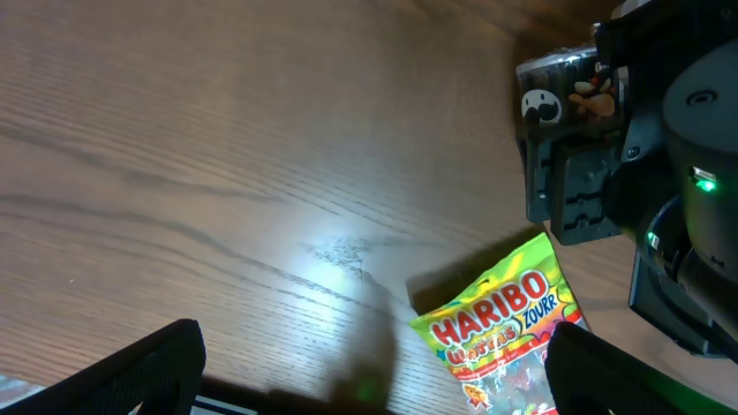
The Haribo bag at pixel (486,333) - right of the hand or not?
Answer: Yes
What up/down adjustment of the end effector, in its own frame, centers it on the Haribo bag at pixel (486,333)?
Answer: 169mm down
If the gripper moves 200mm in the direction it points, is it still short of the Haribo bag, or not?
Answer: No
